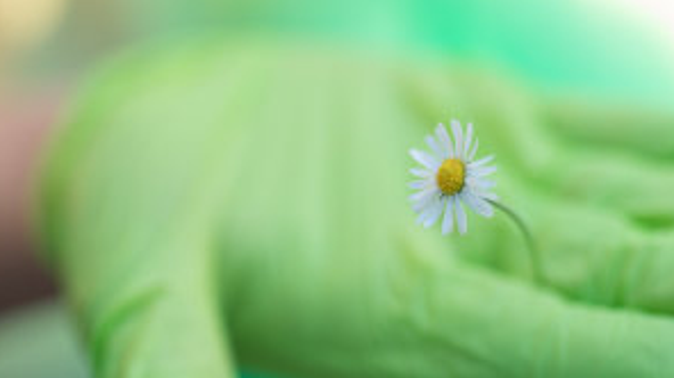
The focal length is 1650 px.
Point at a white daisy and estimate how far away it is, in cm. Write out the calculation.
Position in the image: (451, 178)
Endpoints: (442, 233), (458, 121)
Apparent size = √((458 - 442)² + (233 - 121)²) = 113 px
True size ≈ 2.0 cm
Distance = focal length · true size / apparent size = 1650 · 2.0 / 113 = 29.2 cm
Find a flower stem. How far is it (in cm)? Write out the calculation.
Position in the image: (527, 237)
Endpoints: (492, 199), (540, 283)
Apparent size = √((540 - 492)² + (283 - 199)²) = 97 px
True size ≈ 2.0 cm
Distance = focal length · true size / apparent size = 1650 · 2.0 / 97 = 34.0 cm
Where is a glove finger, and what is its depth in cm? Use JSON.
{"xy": [599, 365], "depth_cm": 31.7}
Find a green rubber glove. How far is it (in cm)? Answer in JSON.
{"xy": [417, 308], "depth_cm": 34.0}
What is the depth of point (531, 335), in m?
0.33
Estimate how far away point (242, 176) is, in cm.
37.0
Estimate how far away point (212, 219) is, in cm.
35.9
